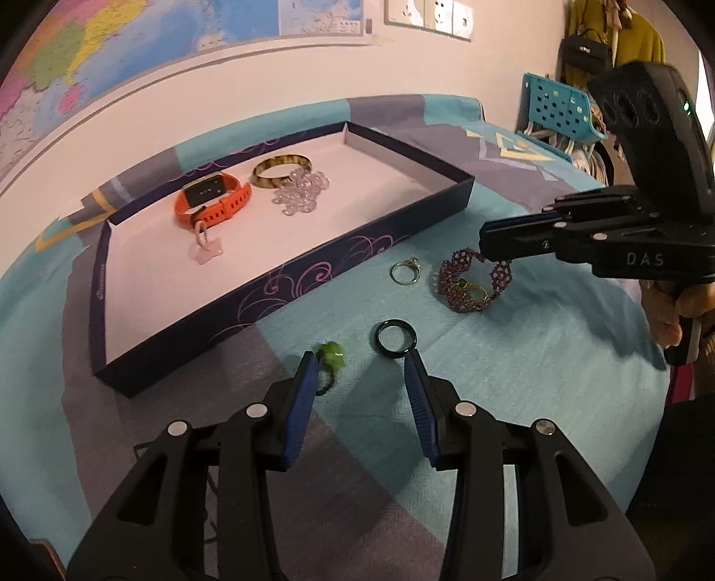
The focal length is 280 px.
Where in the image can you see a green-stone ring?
(329,357)

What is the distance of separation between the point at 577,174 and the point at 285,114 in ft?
1.502

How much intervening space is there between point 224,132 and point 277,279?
0.266 metres

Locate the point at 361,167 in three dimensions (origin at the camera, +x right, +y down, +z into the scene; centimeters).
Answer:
(0.2, -12.5, 26.6)

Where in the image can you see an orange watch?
(209, 201)

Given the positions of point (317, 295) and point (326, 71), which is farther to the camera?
point (326, 71)

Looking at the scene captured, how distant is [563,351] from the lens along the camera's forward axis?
5.25 inches

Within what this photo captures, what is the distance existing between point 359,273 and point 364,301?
0.022 metres

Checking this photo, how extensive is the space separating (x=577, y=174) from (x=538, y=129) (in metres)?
0.502

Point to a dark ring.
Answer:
(396,338)

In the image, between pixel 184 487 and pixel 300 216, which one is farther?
pixel 300 216

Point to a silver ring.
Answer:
(404,271)

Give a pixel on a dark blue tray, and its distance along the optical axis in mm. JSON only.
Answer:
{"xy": [286, 286], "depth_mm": 143}

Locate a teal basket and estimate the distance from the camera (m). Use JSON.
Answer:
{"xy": [558, 111], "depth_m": 0.531}

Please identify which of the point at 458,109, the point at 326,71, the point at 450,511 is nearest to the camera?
the point at 450,511

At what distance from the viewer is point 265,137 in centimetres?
30.4

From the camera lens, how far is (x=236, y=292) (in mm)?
122

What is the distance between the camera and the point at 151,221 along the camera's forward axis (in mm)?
207

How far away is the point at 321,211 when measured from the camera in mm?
213

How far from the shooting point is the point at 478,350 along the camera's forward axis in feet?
0.452

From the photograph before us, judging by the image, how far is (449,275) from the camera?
164mm

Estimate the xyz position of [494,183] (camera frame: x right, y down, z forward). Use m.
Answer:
(0.148, -0.115, 0.261)

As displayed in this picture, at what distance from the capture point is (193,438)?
0.207 ft
